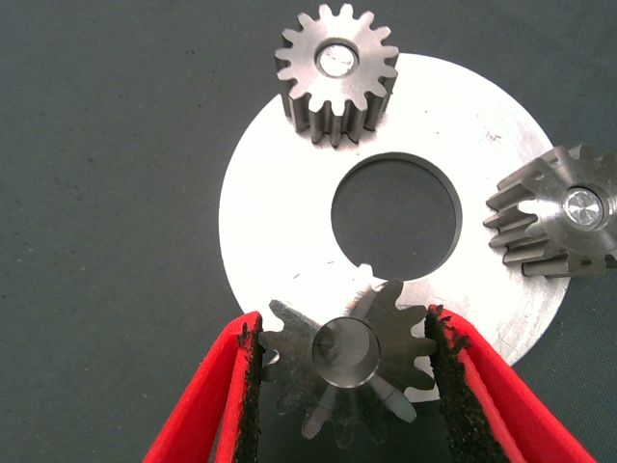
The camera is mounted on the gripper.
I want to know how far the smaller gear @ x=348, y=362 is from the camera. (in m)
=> 0.088 m
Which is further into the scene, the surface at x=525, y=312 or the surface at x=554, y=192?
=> the surface at x=525, y=312
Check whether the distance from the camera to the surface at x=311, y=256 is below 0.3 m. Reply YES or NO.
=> YES
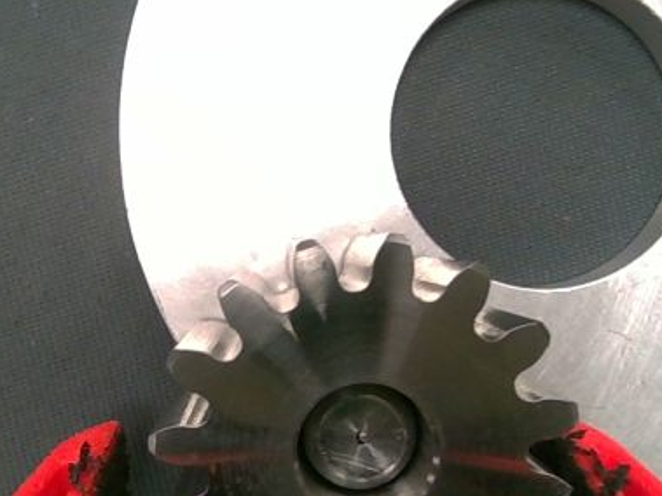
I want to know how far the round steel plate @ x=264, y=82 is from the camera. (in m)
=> 0.107 m
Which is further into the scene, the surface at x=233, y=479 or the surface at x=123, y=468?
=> the surface at x=123, y=468
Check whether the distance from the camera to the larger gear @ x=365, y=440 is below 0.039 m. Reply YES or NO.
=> NO
